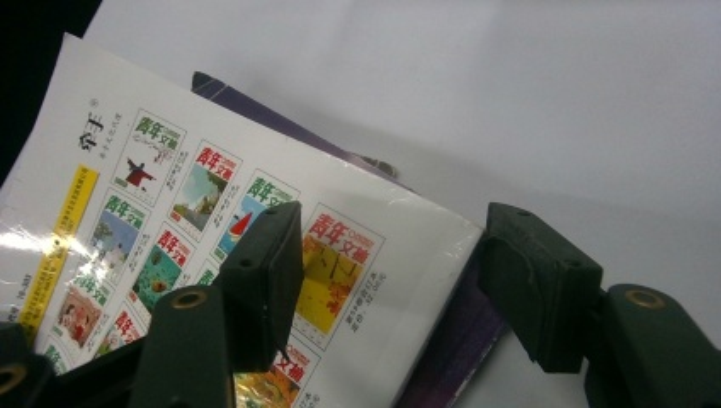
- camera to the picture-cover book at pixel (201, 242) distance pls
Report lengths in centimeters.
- ~13.3 centimeters
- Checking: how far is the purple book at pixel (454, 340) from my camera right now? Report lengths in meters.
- ~0.113 meters
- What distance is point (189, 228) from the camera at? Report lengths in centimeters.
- ~14.0 centimeters
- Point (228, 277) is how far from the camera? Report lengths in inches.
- ~2.6 inches
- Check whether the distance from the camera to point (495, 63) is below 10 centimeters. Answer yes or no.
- No
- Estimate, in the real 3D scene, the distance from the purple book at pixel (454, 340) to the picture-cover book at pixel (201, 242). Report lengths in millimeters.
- ~93 millimeters
